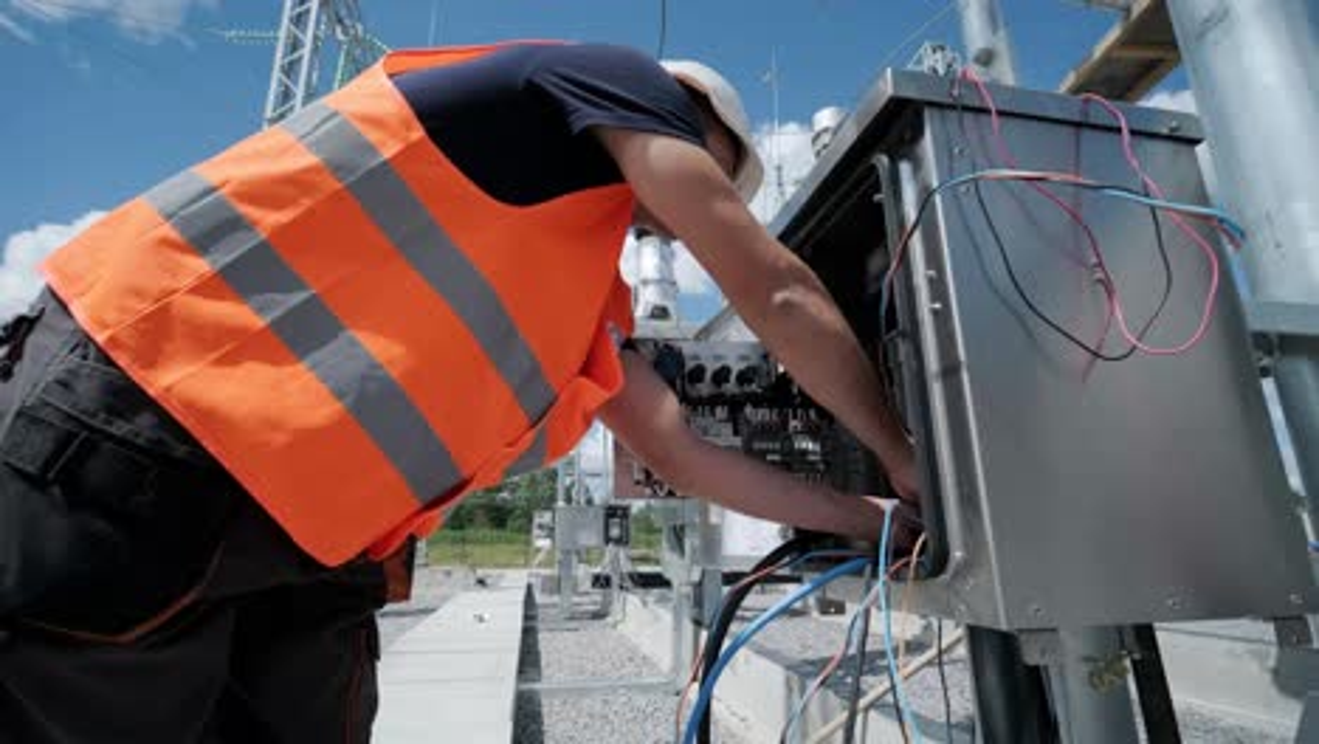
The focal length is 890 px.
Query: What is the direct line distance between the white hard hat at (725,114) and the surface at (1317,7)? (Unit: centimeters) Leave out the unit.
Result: 87.8
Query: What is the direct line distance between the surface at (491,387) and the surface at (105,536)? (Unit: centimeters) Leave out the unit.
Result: 39.0
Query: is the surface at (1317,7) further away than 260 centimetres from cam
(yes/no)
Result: No.
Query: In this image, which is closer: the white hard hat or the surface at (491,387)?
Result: surface at (491,387)
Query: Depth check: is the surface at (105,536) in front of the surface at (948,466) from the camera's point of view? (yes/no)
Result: Yes.
